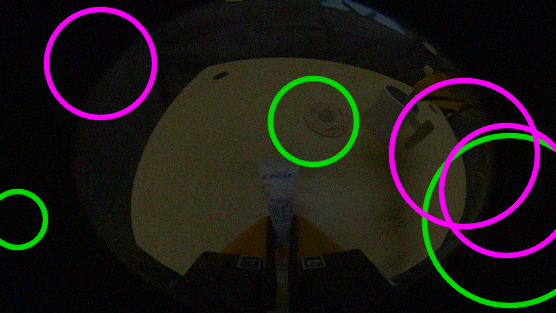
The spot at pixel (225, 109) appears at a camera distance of 10.1 inches.
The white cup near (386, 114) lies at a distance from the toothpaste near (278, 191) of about 8.4 inches.
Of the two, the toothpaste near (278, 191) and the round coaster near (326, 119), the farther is the round coaster.
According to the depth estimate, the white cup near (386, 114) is 6.3 inches from the camera.
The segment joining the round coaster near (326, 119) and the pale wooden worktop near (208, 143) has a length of 8.5 inches.
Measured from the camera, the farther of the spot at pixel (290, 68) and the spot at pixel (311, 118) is the spot at pixel (290, 68).
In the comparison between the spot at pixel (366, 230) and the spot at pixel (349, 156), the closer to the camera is the spot at pixel (366, 230).
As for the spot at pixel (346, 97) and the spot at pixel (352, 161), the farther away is the spot at pixel (346, 97).
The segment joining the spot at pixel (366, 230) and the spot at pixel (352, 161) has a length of 5.0 inches.
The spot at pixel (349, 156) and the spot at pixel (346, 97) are 7.0 inches apart.
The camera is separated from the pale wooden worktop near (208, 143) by 8.6 inches.
